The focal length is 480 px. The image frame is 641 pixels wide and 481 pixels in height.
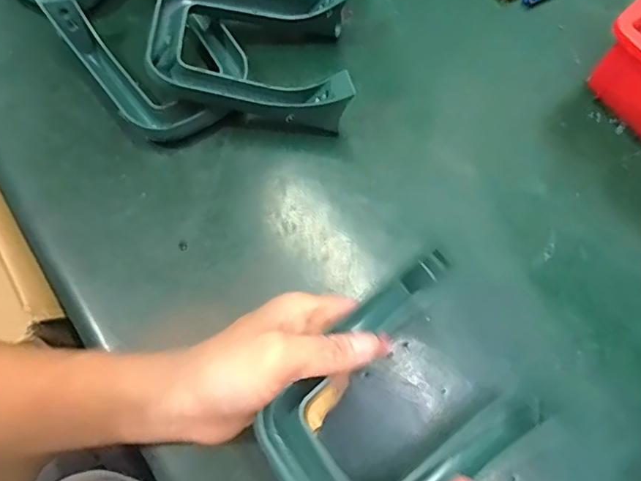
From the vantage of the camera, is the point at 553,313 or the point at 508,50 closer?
the point at 553,313

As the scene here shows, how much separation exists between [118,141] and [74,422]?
0.761ft

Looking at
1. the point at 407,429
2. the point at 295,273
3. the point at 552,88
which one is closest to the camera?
the point at 407,429

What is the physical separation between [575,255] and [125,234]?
350 mm

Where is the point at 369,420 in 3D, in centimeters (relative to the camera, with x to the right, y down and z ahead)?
(3.4, 12.6, 33.5)

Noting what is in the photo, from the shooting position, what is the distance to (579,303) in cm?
35.3

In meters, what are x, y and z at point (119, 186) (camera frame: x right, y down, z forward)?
(-0.160, -0.043, 0.389)

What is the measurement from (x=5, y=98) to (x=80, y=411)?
1.001ft

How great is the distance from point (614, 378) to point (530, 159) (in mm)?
181

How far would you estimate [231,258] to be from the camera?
1.222ft

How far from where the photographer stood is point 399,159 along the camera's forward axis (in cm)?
40.1

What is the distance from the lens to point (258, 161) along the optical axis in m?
0.40

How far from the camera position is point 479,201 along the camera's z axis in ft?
1.26

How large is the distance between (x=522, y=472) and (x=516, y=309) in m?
0.11

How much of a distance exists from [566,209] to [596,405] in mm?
149

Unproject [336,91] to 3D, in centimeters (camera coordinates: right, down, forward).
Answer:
(1.3, -11.6, 37.1)

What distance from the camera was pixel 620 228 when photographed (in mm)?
371

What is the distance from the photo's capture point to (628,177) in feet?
1.27

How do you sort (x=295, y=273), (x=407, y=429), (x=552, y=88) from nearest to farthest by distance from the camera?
(x=407, y=429) < (x=295, y=273) < (x=552, y=88)

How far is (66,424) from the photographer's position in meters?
0.27

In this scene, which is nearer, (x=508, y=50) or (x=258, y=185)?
(x=258, y=185)

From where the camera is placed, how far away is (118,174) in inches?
15.46
